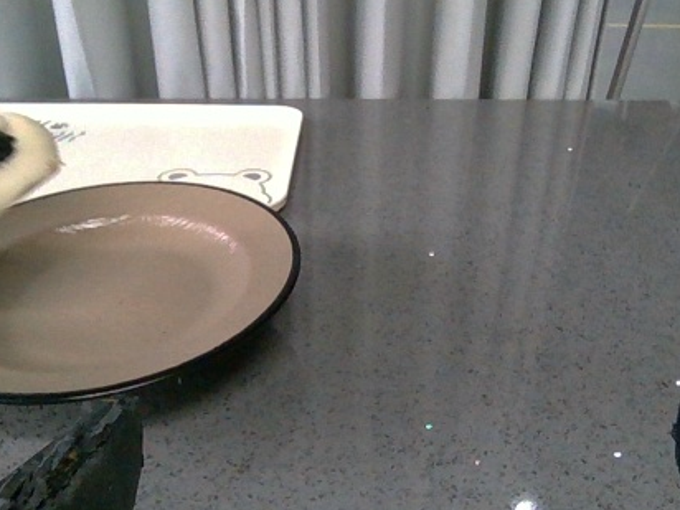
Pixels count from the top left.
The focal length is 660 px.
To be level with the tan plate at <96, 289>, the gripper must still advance 26.4 centimetres.
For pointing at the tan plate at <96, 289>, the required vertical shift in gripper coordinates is down.
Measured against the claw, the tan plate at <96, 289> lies left.
